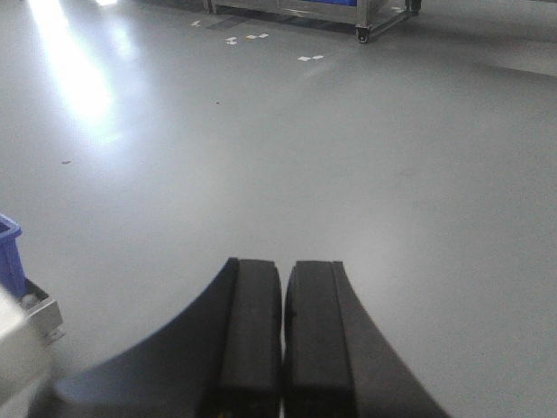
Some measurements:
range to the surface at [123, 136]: 1.95m
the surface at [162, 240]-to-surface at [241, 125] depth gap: 0.58m
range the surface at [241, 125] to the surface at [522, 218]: 1.16m
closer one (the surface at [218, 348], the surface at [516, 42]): The surface at [218, 348]
